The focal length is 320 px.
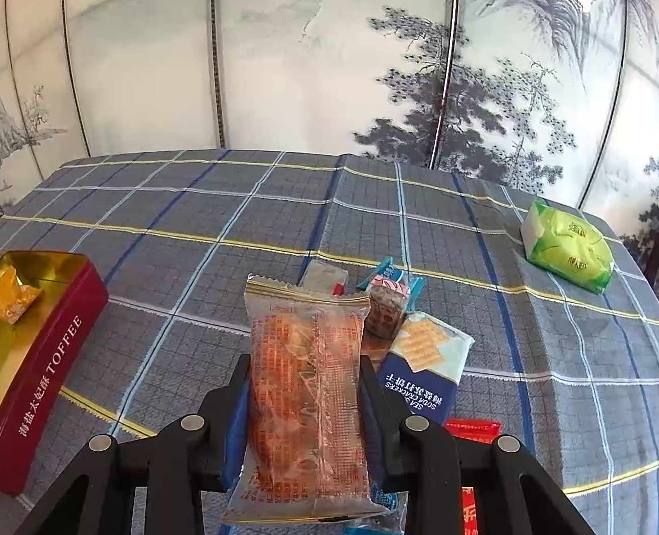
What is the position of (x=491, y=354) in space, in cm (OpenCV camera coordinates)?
(14.8, 7.6, 25.0)

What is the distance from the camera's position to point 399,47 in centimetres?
51.3

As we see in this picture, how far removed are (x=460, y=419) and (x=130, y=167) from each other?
0.667 meters

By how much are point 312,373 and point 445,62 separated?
2.171 feet

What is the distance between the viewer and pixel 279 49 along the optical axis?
548 millimetres

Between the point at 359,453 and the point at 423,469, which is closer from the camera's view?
the point at 423,469

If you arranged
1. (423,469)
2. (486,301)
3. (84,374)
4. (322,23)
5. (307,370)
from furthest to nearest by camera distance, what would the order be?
(322,23)
(486,301)
(84,374)
(307,370)
(423,469)

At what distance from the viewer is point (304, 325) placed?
0.123 meters

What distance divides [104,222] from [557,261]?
62.1 cm

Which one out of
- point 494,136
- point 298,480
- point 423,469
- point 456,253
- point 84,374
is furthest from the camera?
point 494,136

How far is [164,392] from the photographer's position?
20.2 centimetres

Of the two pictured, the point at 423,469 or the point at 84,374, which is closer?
the point at 423,469

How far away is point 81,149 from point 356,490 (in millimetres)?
1156

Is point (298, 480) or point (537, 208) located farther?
point (537, 208)

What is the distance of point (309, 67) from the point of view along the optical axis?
0.571m

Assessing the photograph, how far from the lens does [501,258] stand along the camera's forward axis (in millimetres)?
353

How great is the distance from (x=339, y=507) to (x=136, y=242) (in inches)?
14.55

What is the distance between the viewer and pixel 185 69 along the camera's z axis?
0.584 meters

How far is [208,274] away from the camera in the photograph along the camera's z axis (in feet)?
0.991

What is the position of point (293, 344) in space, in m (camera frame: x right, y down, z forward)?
(-0.013, 0.030, 0.117)

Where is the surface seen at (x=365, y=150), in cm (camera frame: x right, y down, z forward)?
(8.4, -26.8, 68.2)

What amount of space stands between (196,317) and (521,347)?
12.09 inches

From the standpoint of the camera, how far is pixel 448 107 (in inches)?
22.80
